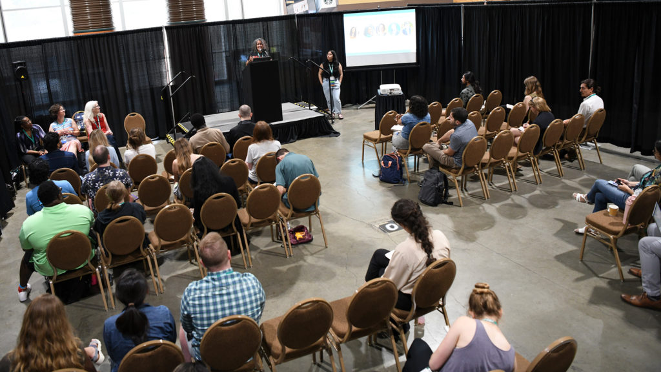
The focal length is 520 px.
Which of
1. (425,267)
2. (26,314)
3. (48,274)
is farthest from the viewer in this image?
(48,274)

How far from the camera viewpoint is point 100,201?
557cm

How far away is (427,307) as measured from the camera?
154 inches

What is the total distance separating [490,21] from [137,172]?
25.9 feet

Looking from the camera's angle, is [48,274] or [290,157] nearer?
[48,274]

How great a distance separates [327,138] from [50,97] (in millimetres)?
5392

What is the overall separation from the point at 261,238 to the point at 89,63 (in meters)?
6.46

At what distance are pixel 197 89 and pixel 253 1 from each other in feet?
15.4

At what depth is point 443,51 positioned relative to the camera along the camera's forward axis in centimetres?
1224

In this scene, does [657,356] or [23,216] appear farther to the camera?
[23,216]

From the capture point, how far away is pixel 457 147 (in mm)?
6672

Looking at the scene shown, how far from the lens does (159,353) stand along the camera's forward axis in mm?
2930

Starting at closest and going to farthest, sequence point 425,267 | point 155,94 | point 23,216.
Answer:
point 425,267 < point 23,216 < point 155,94

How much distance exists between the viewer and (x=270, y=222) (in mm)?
5633

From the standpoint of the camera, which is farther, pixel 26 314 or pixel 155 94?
pixel 155 94

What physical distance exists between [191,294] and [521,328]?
2668 mm

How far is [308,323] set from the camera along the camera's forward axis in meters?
3.27

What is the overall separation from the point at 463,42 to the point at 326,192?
633cm

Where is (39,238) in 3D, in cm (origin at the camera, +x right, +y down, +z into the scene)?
(-259, 47, 461)

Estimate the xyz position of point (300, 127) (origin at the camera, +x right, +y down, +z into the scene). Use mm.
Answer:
(-595, -1158, 10289)

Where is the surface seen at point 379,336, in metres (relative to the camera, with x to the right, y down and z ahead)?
(0.40, 1.23, 4.24)

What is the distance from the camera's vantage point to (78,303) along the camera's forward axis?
4980 mm

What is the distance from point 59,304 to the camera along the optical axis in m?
2.92
